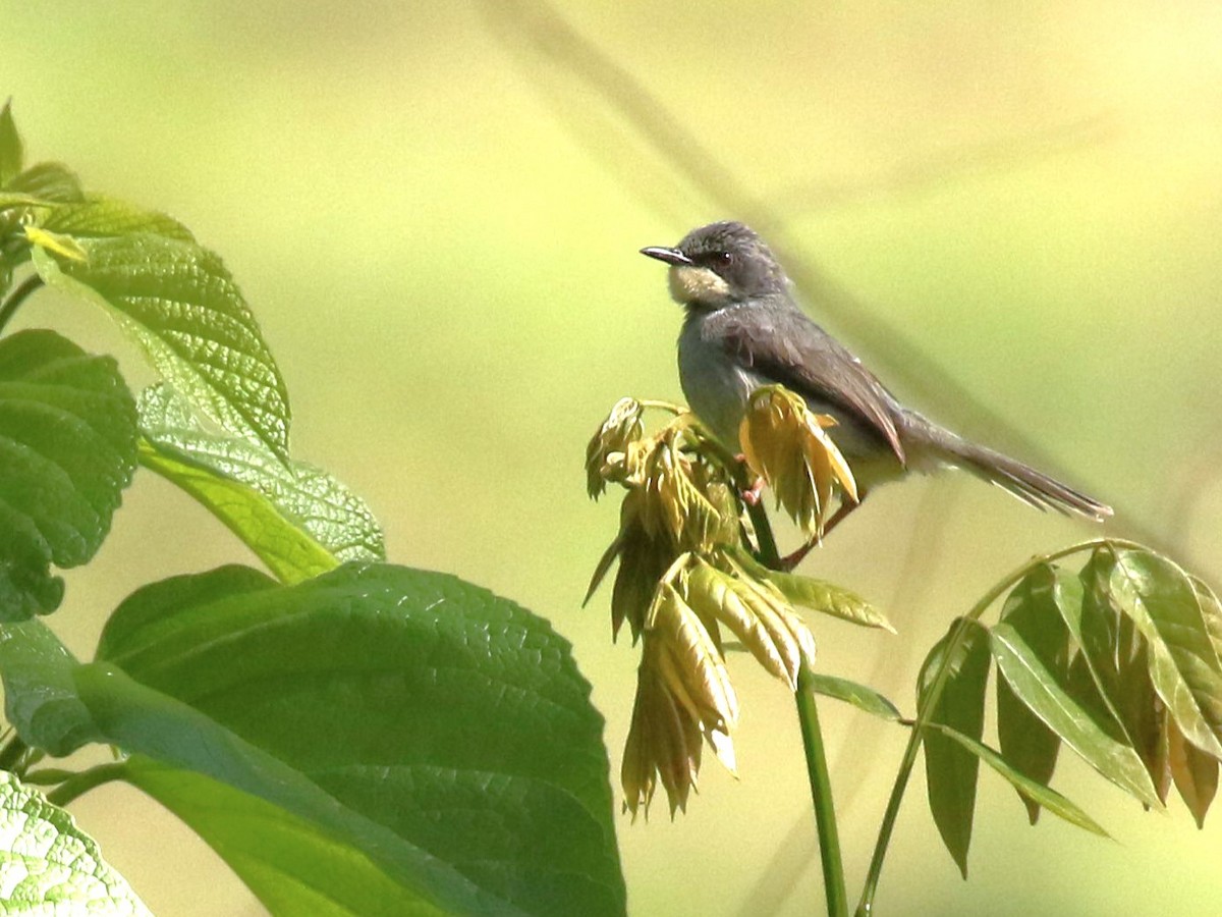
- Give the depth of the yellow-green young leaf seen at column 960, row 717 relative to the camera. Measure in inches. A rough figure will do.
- 22 in.
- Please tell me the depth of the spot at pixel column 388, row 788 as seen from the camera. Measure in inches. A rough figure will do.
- 20 in.
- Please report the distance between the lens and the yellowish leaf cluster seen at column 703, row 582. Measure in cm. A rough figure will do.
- 52 cm.
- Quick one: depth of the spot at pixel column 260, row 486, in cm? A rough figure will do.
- 59 cm.
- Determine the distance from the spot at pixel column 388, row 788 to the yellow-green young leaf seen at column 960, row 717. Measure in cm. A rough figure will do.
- 15 cm.
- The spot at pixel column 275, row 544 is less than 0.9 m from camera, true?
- Yes.
